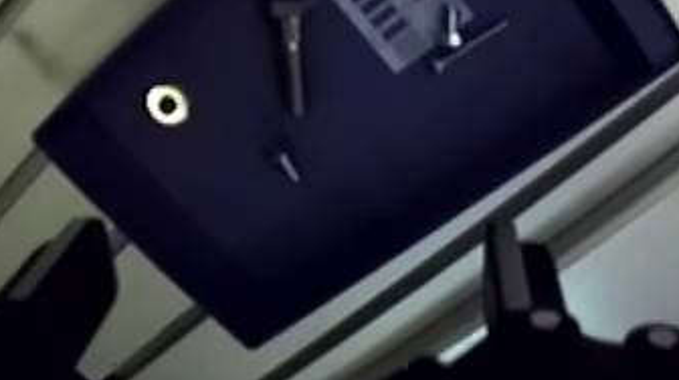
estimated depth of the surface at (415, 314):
0.342 m
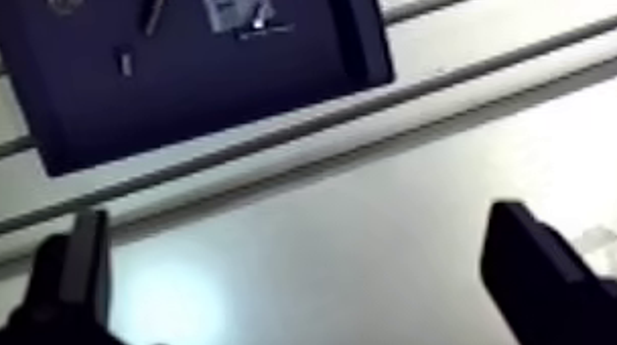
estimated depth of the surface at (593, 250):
0.534 m
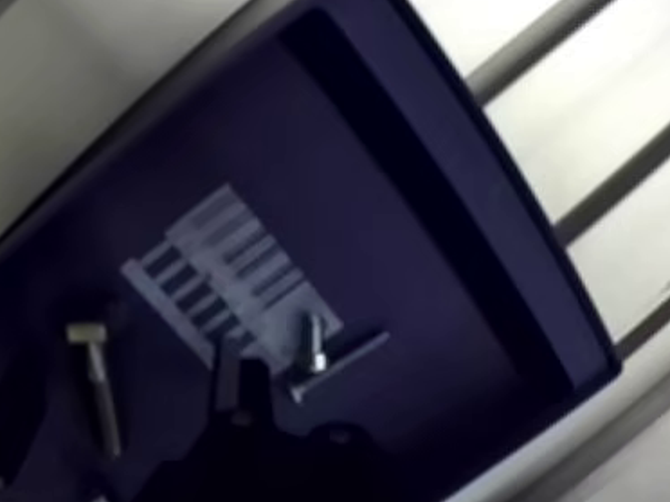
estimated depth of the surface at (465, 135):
0.149 m
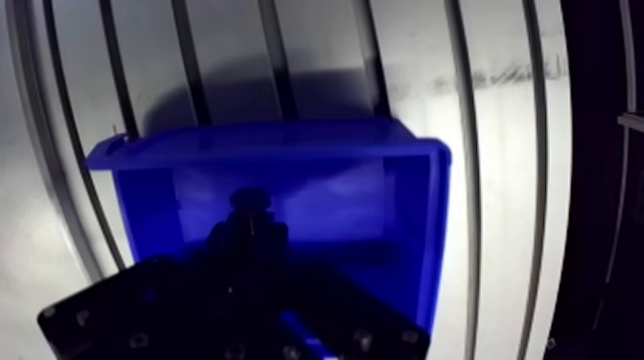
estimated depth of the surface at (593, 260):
1.273 m
